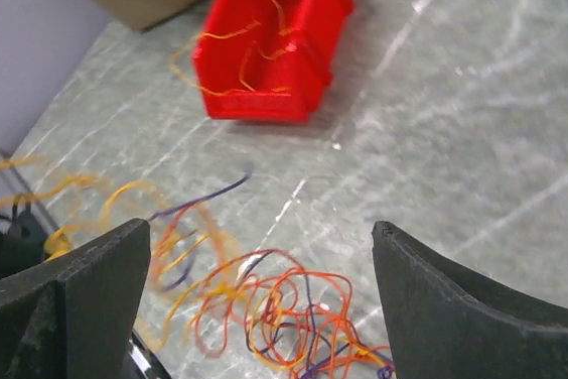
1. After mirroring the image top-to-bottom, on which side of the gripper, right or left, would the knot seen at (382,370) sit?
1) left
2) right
2
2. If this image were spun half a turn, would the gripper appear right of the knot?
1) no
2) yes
2
